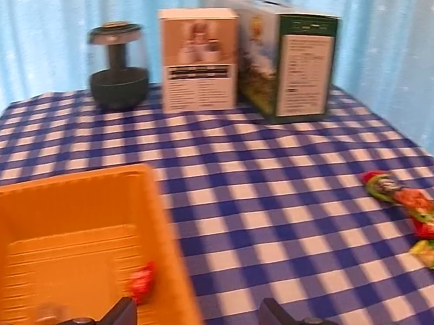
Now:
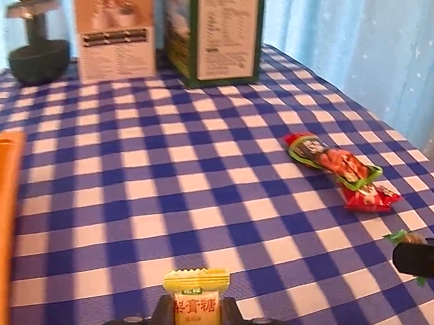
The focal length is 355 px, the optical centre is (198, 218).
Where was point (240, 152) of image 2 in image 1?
[328, 187]
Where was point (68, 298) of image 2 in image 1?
[218, 315]
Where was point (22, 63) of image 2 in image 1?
[106, 90]
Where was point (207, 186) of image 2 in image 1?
[310, 217]
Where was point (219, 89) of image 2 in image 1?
[296, 126]
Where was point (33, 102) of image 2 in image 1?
[123, 129]
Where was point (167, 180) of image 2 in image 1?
[276, 212]
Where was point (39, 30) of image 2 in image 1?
[122, 58]
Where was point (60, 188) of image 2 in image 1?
[180, 216]
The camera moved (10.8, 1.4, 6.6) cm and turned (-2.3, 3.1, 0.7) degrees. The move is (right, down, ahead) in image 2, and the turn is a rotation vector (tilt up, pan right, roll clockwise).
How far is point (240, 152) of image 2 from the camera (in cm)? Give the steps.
Match in image 1: (328, 187)
Lens distortion: too large to triangulate
Estimated depth ≈ 43.0 cm
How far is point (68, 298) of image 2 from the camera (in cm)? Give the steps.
Match in image 1: (218, 315)
Lens distortion: too large to triangulate
Estimated depth ≈ 27.2 cm
